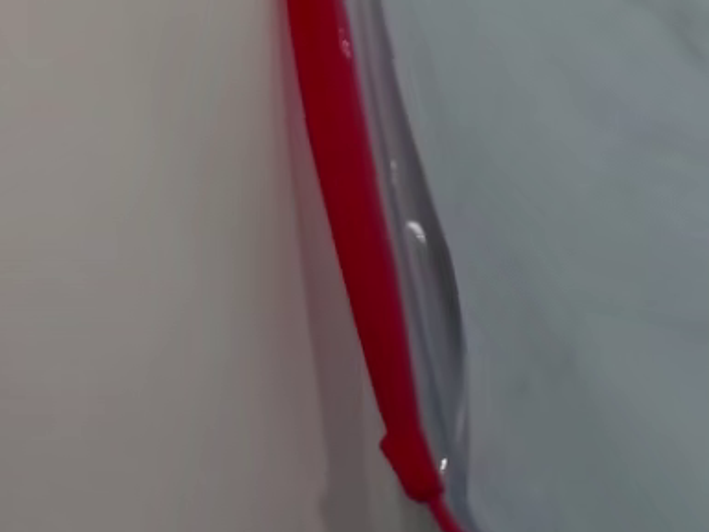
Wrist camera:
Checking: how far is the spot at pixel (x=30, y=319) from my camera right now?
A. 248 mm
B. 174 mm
B.
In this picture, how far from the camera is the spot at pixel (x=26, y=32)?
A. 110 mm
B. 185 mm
B.
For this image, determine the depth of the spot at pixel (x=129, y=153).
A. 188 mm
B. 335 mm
A.
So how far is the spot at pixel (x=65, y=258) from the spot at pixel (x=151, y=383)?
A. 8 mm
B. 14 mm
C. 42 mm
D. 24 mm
D.
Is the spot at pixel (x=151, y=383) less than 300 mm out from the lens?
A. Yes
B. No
A.
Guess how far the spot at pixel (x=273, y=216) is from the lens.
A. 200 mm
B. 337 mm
A.
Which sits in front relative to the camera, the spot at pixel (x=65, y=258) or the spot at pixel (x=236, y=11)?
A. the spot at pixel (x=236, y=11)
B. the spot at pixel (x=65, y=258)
B.
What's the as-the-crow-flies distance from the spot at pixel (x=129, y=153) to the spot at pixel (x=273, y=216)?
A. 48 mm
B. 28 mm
B.
